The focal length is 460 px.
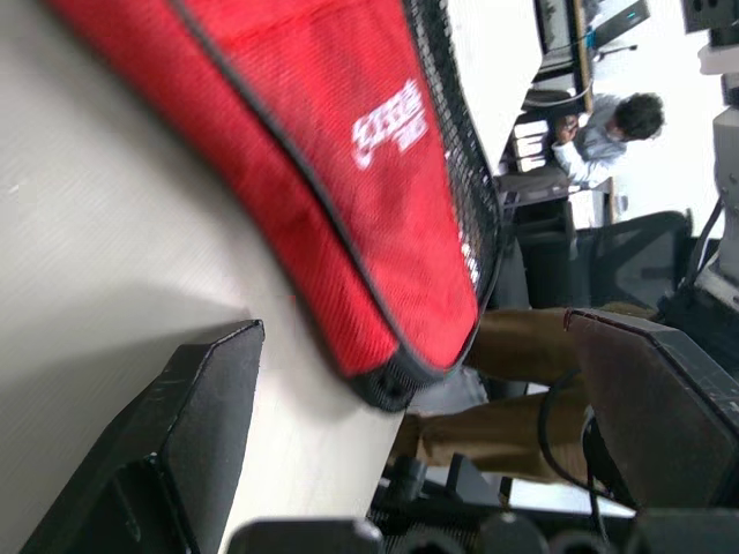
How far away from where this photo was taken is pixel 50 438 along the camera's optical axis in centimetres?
7.7

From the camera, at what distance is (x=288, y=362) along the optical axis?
0.127m

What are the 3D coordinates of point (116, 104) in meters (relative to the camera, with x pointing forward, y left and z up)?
(0.085, 0.048, 0.033)

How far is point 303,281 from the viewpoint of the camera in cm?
11.6

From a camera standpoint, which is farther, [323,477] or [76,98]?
[323,477]

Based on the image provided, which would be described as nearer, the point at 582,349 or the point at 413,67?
the point at 582,349

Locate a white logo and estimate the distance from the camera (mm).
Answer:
(392, 119), 139 mm

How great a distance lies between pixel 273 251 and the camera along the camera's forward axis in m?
0.120

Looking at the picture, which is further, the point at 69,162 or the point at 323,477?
the point at 323,477

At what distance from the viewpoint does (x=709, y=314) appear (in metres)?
0.257

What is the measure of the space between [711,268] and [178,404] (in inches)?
12.05

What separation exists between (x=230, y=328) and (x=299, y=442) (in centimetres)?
5.9

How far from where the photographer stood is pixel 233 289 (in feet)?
0.359

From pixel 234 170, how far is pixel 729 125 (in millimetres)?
223

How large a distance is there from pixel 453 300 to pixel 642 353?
0.108 m

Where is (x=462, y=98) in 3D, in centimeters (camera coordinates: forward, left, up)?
(22.2, -4.6, 8.9)

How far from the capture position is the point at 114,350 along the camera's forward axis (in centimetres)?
8.7

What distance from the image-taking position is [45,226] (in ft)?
0.253
